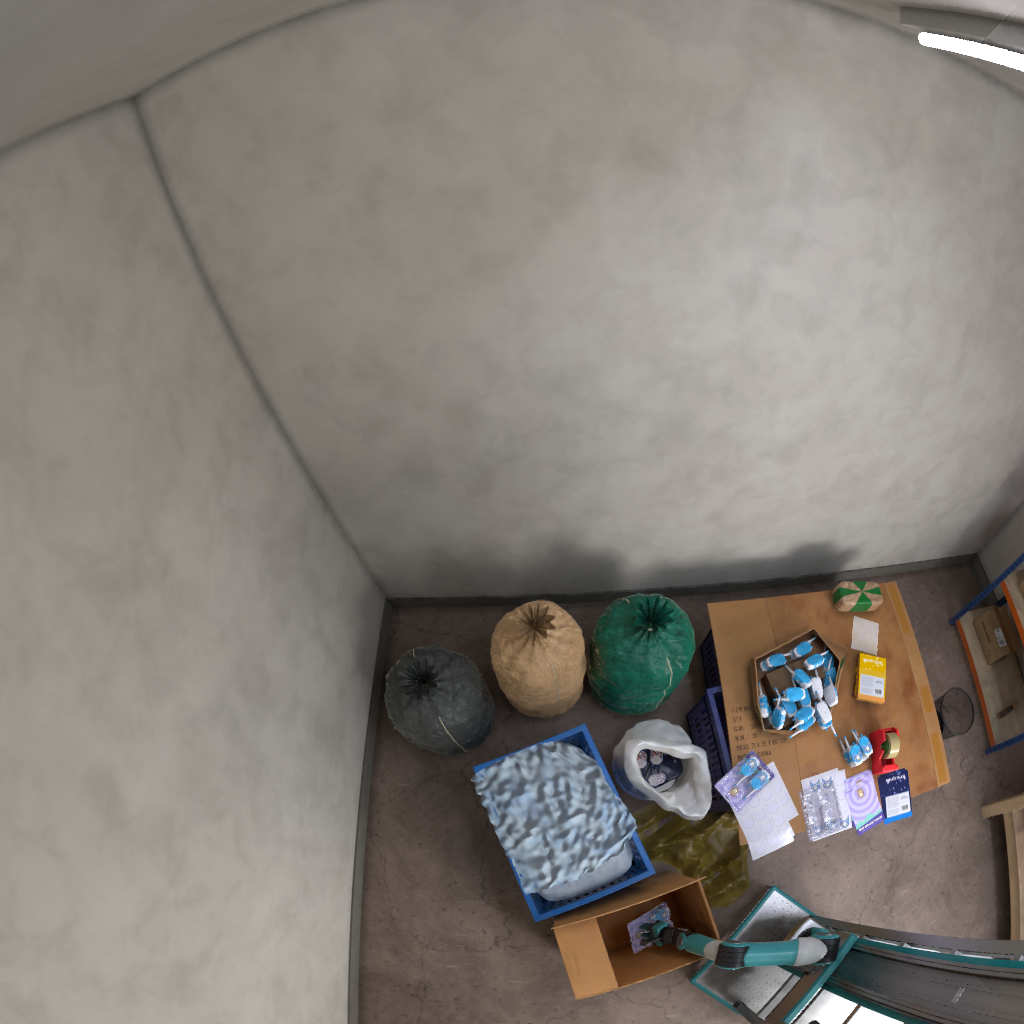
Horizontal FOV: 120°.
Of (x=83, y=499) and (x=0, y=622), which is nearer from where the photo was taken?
(x=0, y=622)

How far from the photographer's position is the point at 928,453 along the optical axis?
158.1cm

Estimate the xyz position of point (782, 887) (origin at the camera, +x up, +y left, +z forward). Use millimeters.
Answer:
(-1719, -1239, 1515)

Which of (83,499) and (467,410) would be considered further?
(467,410)

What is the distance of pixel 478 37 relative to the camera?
2.202 ft

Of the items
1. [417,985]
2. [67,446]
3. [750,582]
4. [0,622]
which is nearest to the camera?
[0,622]

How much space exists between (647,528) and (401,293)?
138.5cm

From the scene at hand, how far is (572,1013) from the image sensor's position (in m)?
1.294

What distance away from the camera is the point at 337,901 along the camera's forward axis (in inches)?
59.31

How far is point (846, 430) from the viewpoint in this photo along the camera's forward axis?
1528 mm

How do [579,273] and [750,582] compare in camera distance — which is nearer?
[579,273]

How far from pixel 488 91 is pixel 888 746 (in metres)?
2.474

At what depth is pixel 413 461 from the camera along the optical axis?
173.4cm

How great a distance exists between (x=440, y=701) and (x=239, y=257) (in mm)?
1682

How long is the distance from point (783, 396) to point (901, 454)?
77.7 centimetres

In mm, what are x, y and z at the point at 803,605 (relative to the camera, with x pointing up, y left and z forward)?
(-427, -1332, 1925)

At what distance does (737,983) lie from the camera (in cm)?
118.5

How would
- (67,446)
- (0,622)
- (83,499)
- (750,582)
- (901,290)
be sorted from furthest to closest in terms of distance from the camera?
(750,582) → (901,290) → (83,499) → (67,446) → (0,622)

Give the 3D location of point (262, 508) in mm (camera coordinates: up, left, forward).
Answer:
(12, 826, 1469)

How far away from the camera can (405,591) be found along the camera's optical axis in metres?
2.531

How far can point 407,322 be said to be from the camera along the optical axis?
1.276 meters

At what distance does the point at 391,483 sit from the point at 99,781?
55.97 inches

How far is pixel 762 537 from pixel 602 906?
68.45 inches
